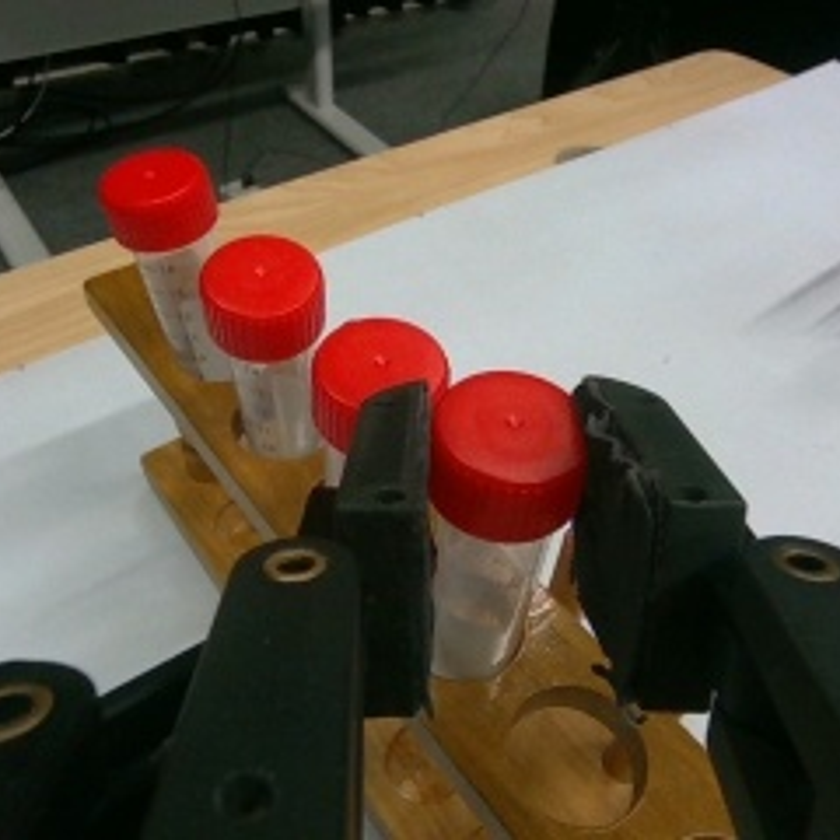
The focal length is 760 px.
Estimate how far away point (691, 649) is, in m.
0.079
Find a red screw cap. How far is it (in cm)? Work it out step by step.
Location: (260, 271)
Edge pixels: (262, 236), (262, 362)
Apparent size = 362 - 236 = 126 px
True size ≈ 2.2 cm
Depth = focal length * true size / apparent size = 760 * 2.2 / 126 = 13.3 cm
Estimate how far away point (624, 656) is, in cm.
8.2
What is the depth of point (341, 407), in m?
0.099
